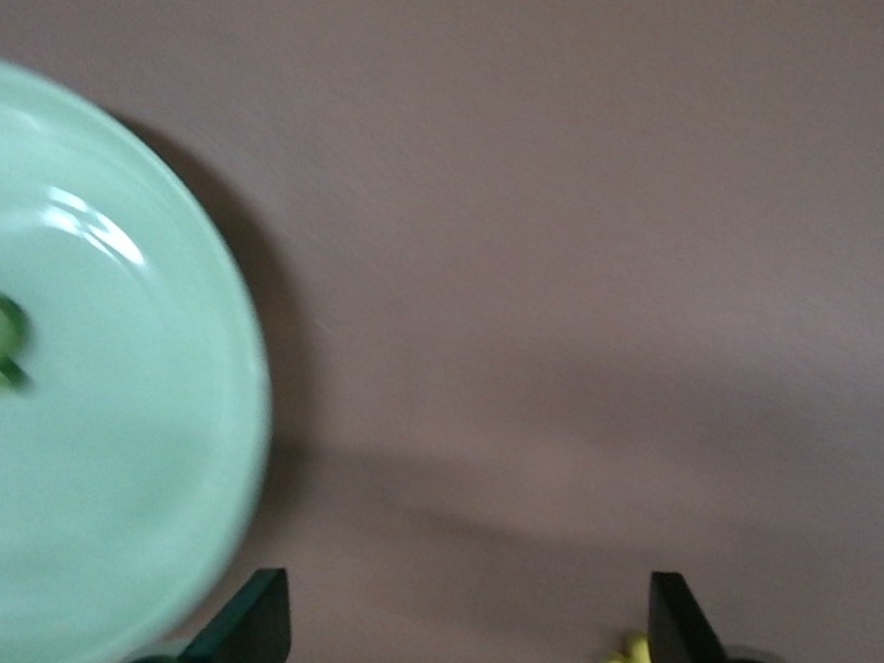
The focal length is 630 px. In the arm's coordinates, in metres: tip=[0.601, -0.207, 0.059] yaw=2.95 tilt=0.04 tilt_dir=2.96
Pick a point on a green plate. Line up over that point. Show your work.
Green plate: pixel (124, 452)
Where the gripper would land: (473, 526)
Offset right in the image ≈ -0.120 m
Offset up in the image ≈ 0.032 m
Image right, in the arm's axes = (cos(yaw), sin(yaw)) = (cos(2.95), sin(2.95)) = (-0.982, 0.190)
Image up, in the arm's axes = (-sin(yaw), cos(yaw)) = (-0.190, -0.982)
Move = offset right × image right + offset up × image up = -0.120 × (-0.982, 0.190) + 0.032 × (-0.190, -0.982) = (0.112, -0.054) m
Target = tip + move = (0.601, -0.207) + (0.112, -0.054) = (0.713, -0.261) m
Length of the move = √(0.112² + (-0.054)²) = 0.124 m
Already lined up (within 0.02 m)? 0.124 ≥ 0.02, so no
